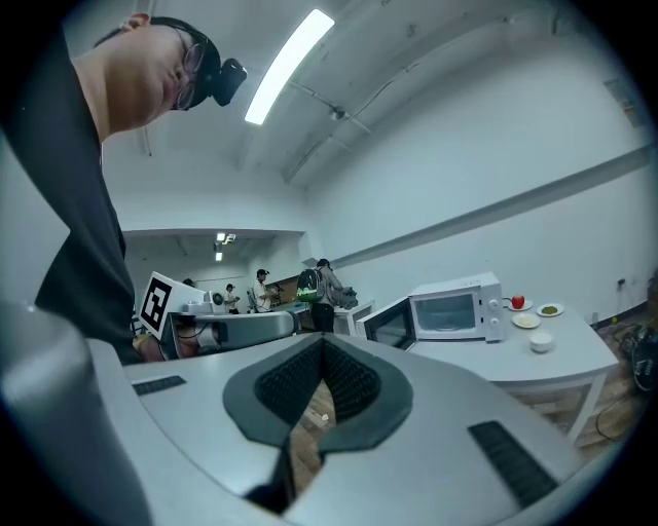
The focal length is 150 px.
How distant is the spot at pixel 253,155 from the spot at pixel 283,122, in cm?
The vector from the spot at pixel 283,122 to the spot at pixel 253,155 has a length of 71.9 cm.
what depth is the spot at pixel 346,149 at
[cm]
The spot at pixel 346,149 sits 211.0 cm from the camera.
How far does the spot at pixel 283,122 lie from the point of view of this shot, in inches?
Looking through the camera, the spot at pixel 283,122 is about 67.6 in away.
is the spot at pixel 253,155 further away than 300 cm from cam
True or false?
False
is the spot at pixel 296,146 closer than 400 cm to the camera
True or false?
True
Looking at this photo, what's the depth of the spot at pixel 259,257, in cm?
The spot at pixel 259,257 is at a depth of 494.9 cm.
